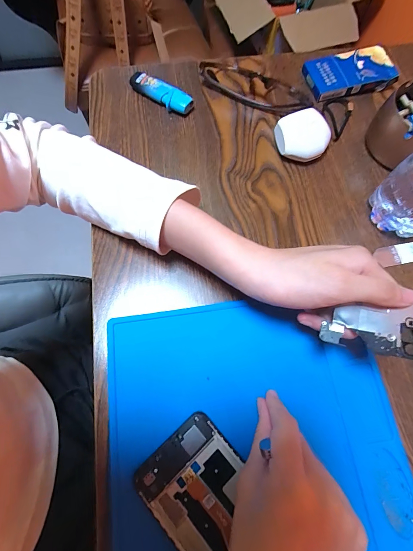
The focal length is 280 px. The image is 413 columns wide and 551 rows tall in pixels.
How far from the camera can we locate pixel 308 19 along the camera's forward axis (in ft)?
2.275

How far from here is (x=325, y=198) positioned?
29.8 centimetres

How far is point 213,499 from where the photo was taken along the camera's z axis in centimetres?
20.5

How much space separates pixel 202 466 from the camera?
0.692 feet

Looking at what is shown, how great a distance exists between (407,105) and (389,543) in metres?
0.413

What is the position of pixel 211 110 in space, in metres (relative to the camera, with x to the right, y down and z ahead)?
(0.006, -0.202, 0.337)

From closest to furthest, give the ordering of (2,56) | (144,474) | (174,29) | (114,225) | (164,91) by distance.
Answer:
(144,474) < (114,225) < (164,91) < (174,29) < (2,56)

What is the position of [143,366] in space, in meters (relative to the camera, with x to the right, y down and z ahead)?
(-0.056, 0.081, 0.246)

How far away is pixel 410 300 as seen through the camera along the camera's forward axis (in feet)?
0.608

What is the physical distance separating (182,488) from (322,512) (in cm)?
10.8

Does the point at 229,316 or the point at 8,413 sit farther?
the point at 8,413

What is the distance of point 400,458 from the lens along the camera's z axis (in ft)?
0.722

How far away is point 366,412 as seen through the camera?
0.750 feet

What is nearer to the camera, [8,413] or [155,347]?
[155,347]

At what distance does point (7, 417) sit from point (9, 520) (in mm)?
95

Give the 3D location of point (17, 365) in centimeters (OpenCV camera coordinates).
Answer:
(-25.2, 12.0, 36.8)

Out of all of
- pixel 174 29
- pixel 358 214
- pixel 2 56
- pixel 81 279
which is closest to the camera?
pixel 358 214

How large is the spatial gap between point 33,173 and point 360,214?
0.319m

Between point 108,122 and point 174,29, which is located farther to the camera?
point 174,29

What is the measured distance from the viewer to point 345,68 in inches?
13.38

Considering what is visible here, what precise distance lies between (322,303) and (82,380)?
0.370m

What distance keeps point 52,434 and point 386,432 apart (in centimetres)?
35.7

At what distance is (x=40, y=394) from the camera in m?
0.344
